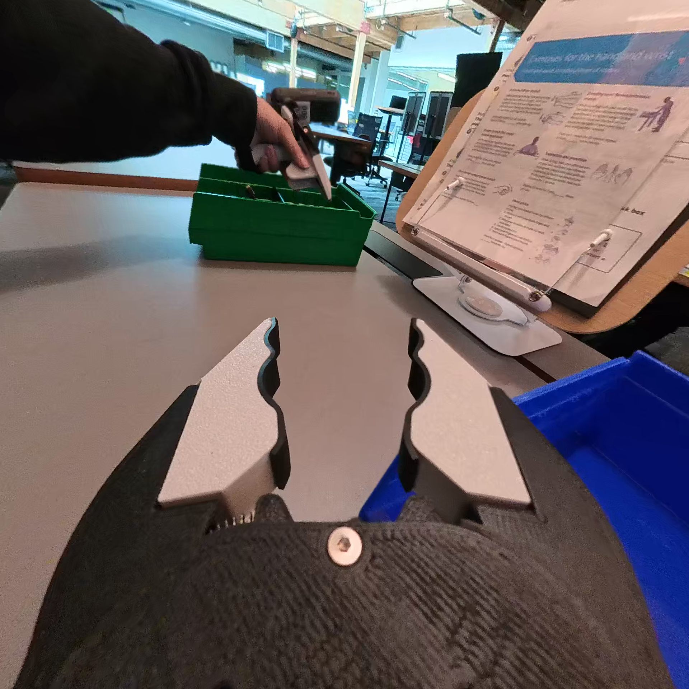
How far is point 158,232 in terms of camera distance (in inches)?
20.06

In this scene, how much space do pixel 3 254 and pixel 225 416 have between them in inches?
20.52

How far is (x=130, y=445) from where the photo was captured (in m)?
0.22

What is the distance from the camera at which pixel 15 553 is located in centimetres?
16.0

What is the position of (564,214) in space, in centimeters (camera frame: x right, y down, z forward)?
(25.1, -14.9, 32.9)

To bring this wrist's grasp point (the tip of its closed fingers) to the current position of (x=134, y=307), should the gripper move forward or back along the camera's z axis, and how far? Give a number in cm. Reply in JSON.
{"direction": "forward", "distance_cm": 18.8}

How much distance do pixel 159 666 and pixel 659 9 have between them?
60.2 centimetres

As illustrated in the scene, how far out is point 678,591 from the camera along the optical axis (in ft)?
0.68

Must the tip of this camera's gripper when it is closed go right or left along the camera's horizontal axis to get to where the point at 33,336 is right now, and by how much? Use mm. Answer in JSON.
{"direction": "left", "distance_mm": 301}

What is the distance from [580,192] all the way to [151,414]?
19.21 inches

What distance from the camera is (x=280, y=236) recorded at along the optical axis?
462mm

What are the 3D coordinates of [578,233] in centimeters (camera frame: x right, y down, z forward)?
(25.7, -12.2, 31.7)

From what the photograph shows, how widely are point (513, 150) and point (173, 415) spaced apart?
0.48 m

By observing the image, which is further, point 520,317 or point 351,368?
point 520,317

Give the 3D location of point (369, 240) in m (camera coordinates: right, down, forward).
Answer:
(0.060, -0.249, 0.692)

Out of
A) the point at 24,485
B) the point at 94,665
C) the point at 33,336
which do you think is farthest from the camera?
the point at 33,336

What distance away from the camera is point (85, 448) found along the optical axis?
8.26 inches

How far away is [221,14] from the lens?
487.3 centimetres

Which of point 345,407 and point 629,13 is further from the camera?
point 629,13

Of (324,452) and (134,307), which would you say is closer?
(324,452)

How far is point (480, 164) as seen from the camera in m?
0.40

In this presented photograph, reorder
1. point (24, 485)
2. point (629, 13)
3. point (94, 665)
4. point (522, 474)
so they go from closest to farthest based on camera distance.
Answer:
point (94, 665)
point (522, 474)
point (24, 485)
point (629, 13)

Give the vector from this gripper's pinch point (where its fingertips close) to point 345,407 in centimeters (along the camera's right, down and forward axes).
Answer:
(0.1, 7.7, 13.1)

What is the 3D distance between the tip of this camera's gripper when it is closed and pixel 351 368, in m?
0.18

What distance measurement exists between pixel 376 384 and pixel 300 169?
1.213 feet

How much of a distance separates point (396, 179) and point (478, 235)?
7.040 ft

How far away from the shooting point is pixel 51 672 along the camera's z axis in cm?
4.0
